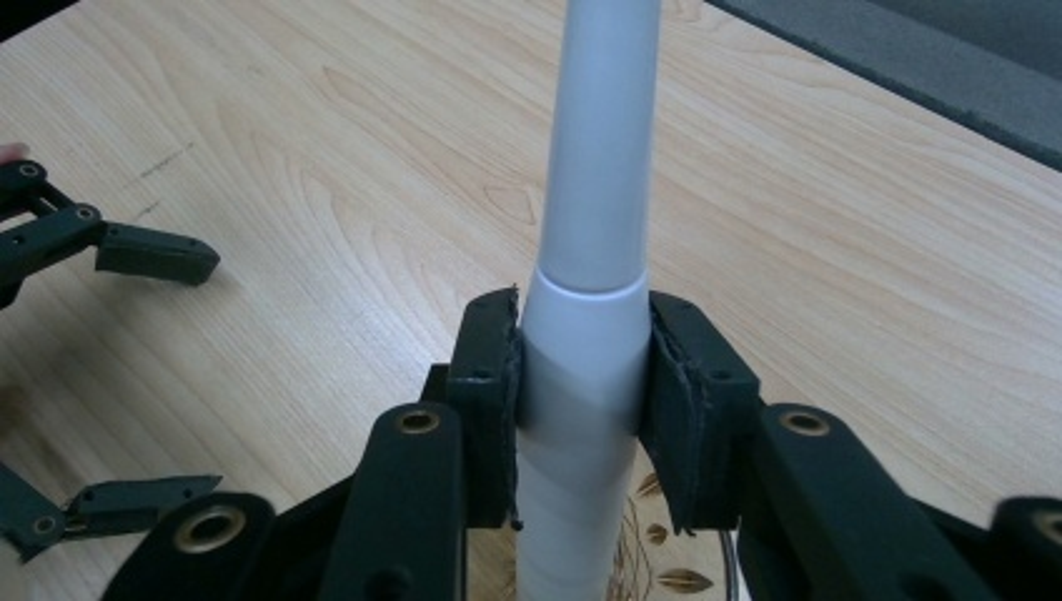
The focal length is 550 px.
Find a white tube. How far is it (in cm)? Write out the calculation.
Position in the image: (584, 324)
Endpoints: (530, 298), (648, 302)
Apparent size = √((648 - 530)² + (302 - 298)²) = 118 px
True size ≈ 1.9 cm
Distance from the camera = focal length × true size / apparent size = 550 × 1.9 / 118 = 8.9 cm
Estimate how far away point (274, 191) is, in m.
0.261
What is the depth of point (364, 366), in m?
0.221
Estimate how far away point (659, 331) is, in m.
0.092
